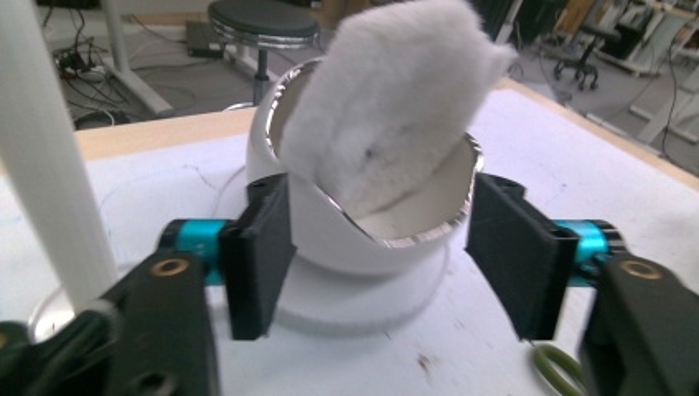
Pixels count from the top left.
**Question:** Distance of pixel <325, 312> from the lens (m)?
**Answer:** approx. 0.199 m

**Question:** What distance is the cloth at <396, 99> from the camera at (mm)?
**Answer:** approx. 158 mm

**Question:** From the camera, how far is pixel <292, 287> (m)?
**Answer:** approx. 0.205 m

